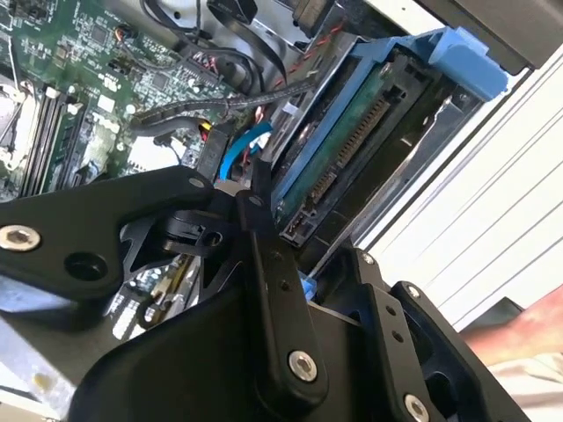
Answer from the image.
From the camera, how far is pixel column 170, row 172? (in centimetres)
about 10.5 centimetres

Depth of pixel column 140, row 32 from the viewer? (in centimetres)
about 29.3 centimetres

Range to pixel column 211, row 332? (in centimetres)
about 7.1 centimetres

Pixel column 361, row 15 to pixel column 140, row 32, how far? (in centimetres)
about 20.7 centimetres

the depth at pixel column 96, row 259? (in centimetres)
about 7.0 centimetres

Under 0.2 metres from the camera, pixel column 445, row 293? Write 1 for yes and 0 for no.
0

